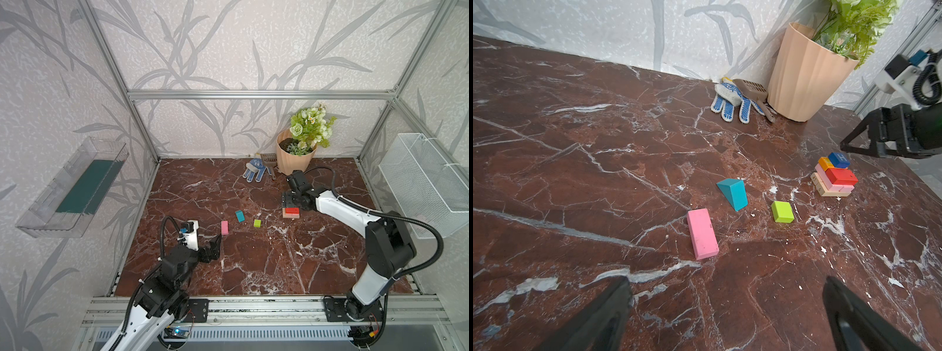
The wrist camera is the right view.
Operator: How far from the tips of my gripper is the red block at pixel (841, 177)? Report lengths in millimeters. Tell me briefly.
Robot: That's about 381 millimeters.
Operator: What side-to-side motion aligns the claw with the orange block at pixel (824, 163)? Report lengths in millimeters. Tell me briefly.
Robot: Should be 208 millimeters to the right.
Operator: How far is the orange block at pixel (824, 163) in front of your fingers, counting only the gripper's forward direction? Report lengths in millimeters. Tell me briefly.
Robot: Still 317 millimeters.
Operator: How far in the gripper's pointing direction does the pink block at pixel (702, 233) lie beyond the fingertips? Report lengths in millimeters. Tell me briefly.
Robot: 141 millimeters or so.
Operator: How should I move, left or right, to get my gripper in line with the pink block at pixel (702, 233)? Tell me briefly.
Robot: I'm going with left.
